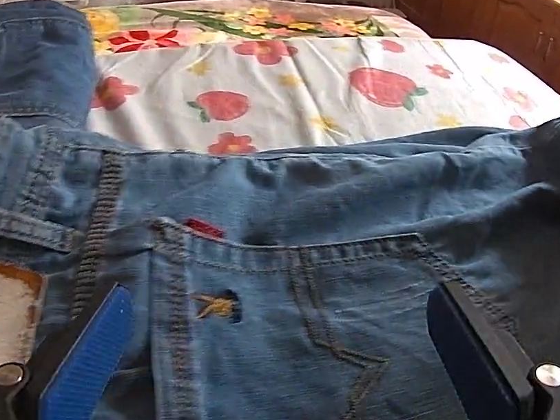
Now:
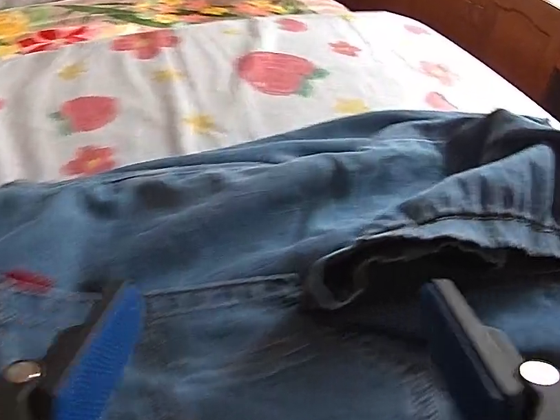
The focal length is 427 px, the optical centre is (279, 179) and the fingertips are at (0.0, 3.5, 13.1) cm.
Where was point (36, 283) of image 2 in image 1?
[209, 232]
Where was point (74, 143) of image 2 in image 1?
[214, 130]
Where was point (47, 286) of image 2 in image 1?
[218, 236]
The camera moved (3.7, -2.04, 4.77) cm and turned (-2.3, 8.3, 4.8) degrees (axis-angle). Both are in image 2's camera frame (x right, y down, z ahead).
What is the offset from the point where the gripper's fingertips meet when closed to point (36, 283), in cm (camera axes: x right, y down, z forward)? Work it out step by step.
Match in image 1: (209, 232)
Lens distortion: too large to triangulate
Depth by eye: about 14.4 cm
Right of the camera: about -9.5 cm
Down from the camera: about 4.1 cm
Offset = (right, down, depth) - fingertips = (-9.5, 4.1, 14.4) - (0.0, 3.5, 13.1) = (-9.5, 0.6, 1.3) cm
Between the fingers? no
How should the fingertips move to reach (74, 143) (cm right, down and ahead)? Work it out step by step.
Match in image 1: (214, 130)
Lens distortion: too large to triangulate
Depth by eye: about 25.6 cm
Right of the camera: about -13.4 cm
Down from the camera: about -2.3 cm
Offset = (right, down, depth) - fingertips = (-13.4, -2.3, 25.6) - (0.0, 3.5, 13.1) = (-13.4, -5.8, 12.5) cm
Between the fingers? no
